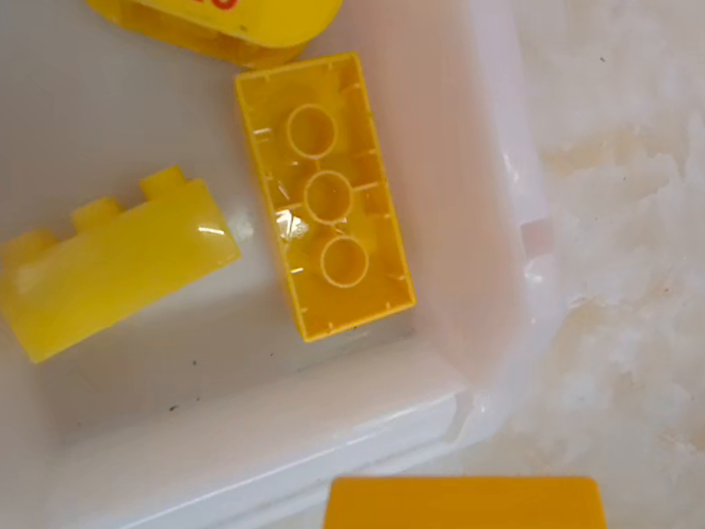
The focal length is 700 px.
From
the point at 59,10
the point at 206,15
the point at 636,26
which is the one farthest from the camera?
the point at 636,26

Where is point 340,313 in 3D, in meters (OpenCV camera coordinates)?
(-0.002, 0.012, 0.186)

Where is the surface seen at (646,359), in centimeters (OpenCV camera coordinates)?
(10.7, 3.2, 23.7)

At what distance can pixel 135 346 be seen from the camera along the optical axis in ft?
0.641

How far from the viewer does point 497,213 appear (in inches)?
5.46

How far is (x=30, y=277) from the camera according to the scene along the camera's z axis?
158mm

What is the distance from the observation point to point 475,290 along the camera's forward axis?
158mm

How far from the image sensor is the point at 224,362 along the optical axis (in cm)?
20.1

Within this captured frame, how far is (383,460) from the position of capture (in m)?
0.178

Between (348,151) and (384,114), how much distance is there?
15mm

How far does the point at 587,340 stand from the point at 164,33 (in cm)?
15.6

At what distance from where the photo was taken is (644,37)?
227 mm

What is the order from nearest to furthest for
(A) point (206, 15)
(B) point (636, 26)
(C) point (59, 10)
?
(A) point (206, 15)
(C) point (59, 10)
(B) point (636, 26)

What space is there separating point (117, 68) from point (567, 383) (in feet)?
0.534

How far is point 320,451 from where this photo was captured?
16.7cm

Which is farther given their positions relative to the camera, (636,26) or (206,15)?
(636,26)

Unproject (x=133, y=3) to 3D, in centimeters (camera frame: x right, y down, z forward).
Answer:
(-4.7, -5.4, 16.4)

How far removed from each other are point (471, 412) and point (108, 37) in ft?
0.419

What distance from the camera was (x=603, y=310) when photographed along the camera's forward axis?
9.11 inches

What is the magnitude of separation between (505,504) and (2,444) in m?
0.104

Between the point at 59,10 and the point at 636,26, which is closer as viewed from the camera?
the point at 59,10

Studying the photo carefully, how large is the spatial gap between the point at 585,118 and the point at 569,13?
0.032 metres

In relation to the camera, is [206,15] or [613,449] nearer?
[206,15]
